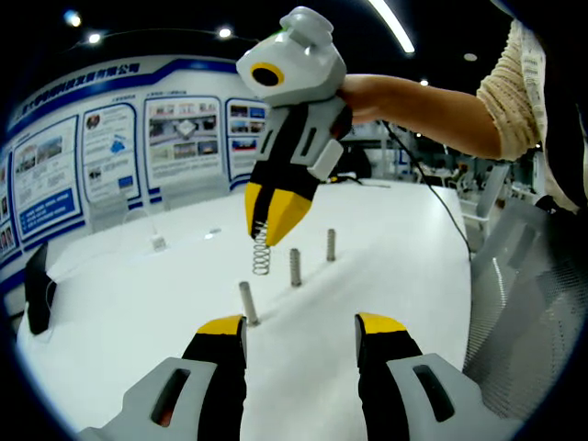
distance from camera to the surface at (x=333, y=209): 0.679 meters
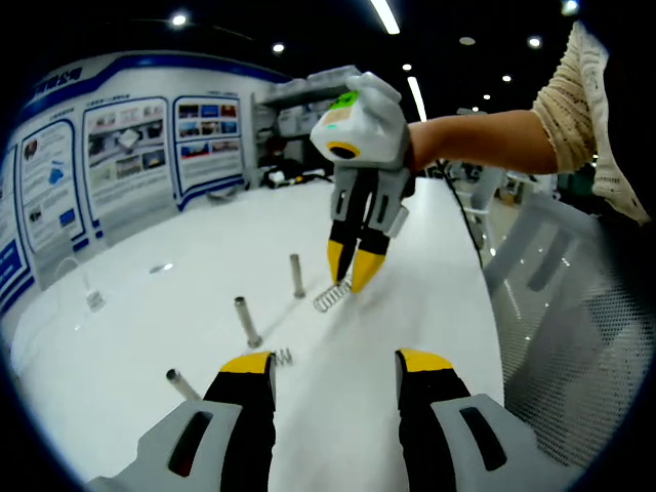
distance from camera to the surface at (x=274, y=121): 2.745 meters
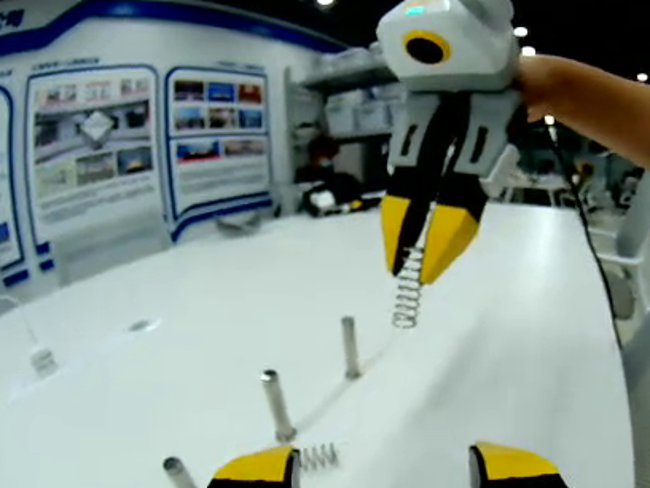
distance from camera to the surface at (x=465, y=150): 0.181 meters
